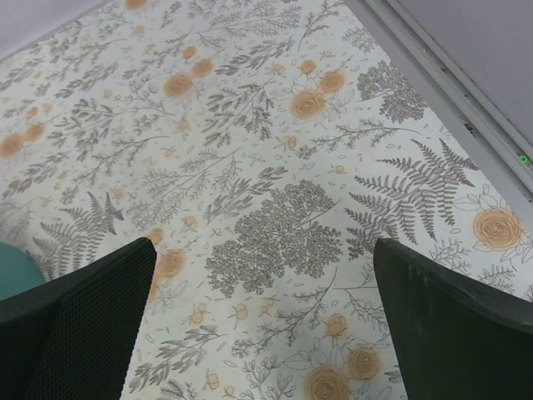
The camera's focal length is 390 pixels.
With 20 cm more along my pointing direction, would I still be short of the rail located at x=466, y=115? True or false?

True.

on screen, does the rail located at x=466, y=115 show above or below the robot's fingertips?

Above.

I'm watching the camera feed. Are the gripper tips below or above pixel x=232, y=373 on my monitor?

Above.

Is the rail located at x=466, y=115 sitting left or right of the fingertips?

Right!

